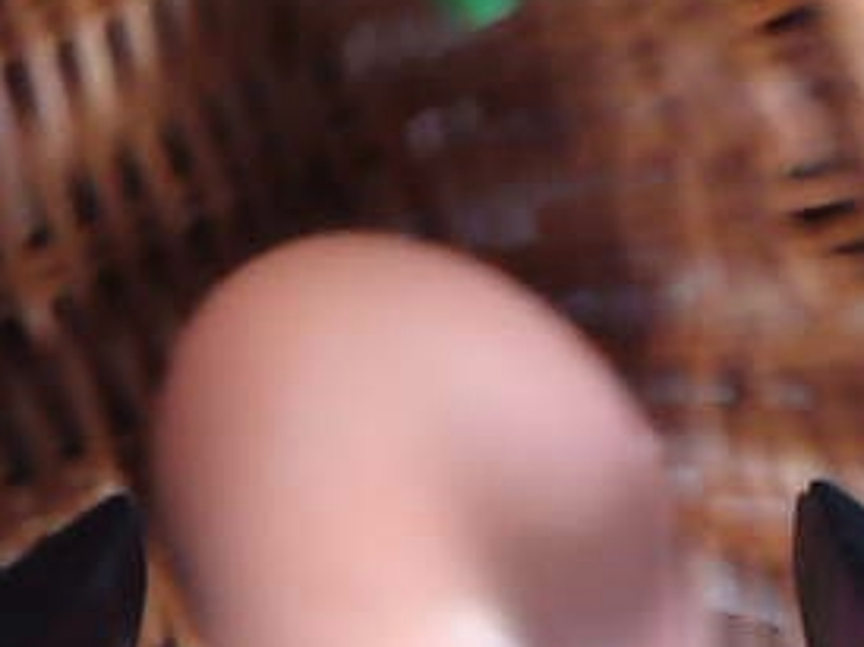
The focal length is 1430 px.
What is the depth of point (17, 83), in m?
0.139
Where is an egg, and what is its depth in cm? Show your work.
Pixel: (411, 497)
Edges: (206, 636), (657, 447)
Size in pixels = sqrt((657 - 206)^2 + (636 - 447)^2) = 489 px
Actual size ≈ 4.5 cm
Distance = focal length * actual size / size in pixels = 1430 * 4.5 / 489 = 13.2 cm
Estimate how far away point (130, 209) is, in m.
0.145
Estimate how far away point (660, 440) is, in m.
0.149
